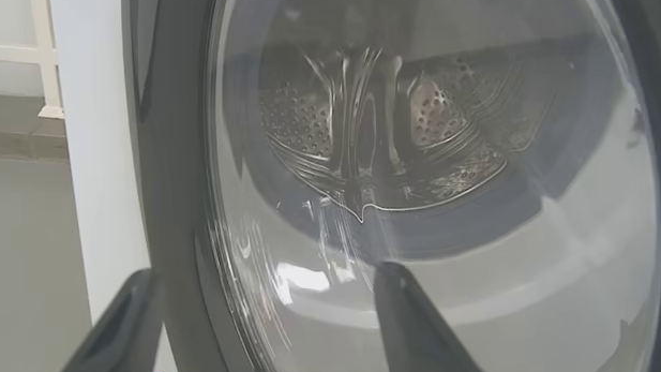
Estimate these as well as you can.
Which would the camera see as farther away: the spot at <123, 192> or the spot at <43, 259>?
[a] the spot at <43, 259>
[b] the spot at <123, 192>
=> a
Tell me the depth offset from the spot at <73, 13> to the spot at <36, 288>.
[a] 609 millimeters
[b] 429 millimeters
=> b
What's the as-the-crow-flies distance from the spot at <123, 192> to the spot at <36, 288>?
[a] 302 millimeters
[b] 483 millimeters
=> b
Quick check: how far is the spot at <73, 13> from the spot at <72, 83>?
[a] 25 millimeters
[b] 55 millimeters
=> b
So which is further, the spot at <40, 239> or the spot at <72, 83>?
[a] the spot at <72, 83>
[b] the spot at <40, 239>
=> b
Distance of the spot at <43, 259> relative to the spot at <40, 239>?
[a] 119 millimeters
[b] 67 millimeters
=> b
